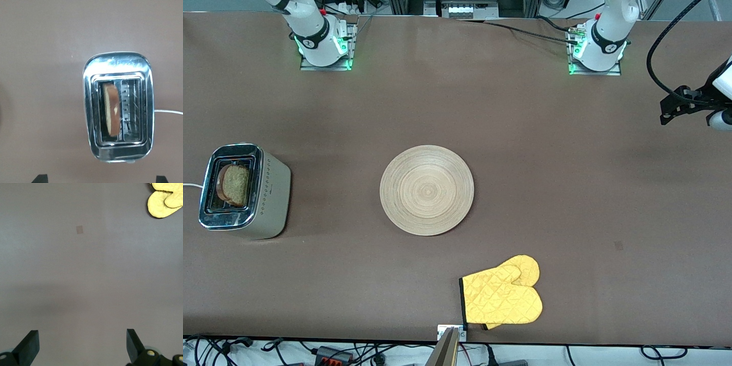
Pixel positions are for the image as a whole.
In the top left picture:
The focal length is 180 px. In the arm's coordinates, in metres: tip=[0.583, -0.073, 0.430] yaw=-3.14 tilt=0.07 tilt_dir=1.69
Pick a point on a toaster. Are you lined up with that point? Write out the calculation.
Toaster: pixel (117, 107)
Spot straight below the gripper: (108, 122)
Gap right in the image ≈ 0.019 m
Gap up in the image ≈ 0.034 m
Image right, in the arm's axes = (cos(yaw), sin(yaw)) = (cos(-3.14), sin(-3.14)) = (-1.000, -0.002)
Image up, in the arm's axes = (-sin(yaw), cos(yaw)) = (0.002, -1.000)
Move = gap right × image right + gap up × image up = 0.019 × (-1.000, -0.002) + 0.034 × (0.002, -1.000) = (-0.019, -0.034) m
New position = tip + move = (0.583, -0.073) + (-0.019, -0.034) = (0.564, -0.107) m
Distance to move = √((-0.019)² + (-0.034)²) = 0.039 m
Lined up (within 0.02 m)? 0.039 ≥ 0.02, so no
